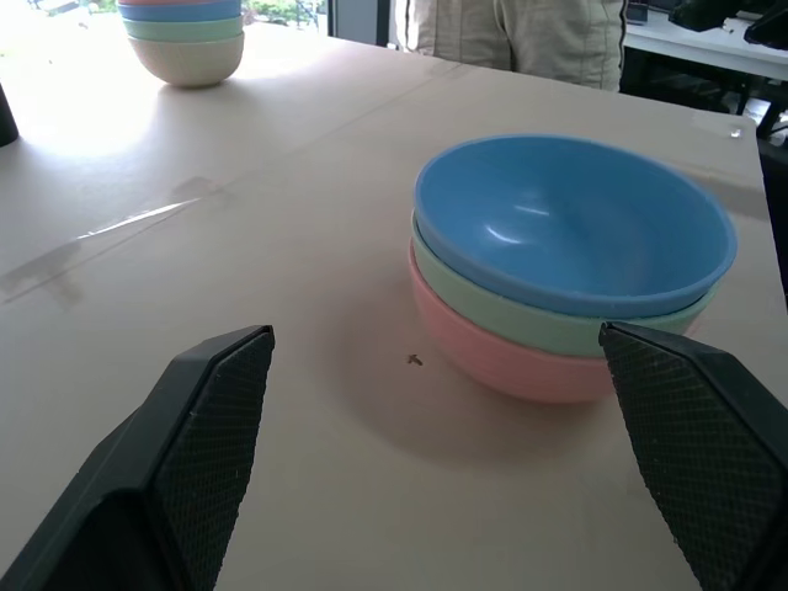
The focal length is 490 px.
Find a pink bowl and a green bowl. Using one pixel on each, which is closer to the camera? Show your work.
Pink bowl: pixel (515, 369), depth ≈ 19.0 cm
Green bowl: pixel (201, 31), depth ≈ 49.2 cm
Comparison: 19.0 < 49.2
Answer: pink bowl
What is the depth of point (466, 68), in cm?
74.0
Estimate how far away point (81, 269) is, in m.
0.291
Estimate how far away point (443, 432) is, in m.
0.213
